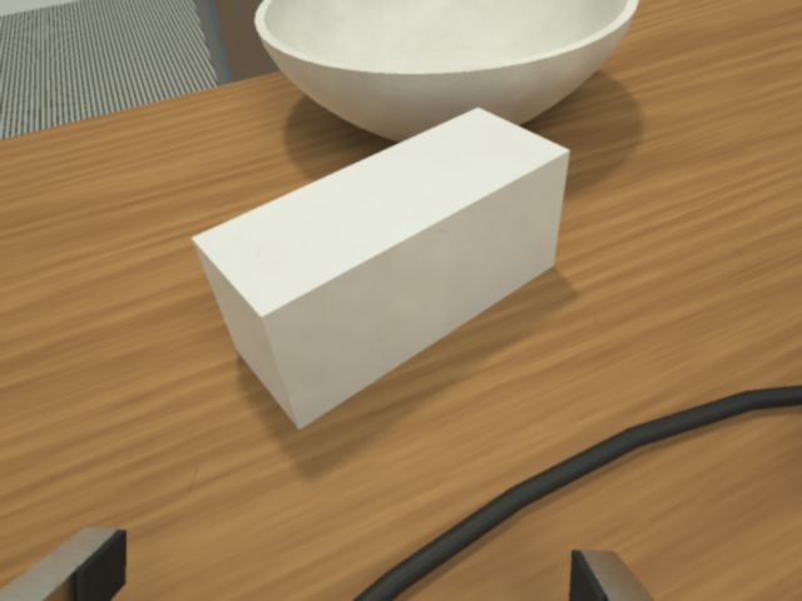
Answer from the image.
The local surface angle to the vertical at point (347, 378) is 0 deg.
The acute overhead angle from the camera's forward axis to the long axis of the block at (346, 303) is 56 deg.
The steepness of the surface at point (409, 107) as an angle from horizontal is 61 deg.
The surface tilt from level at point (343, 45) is 46 deg.
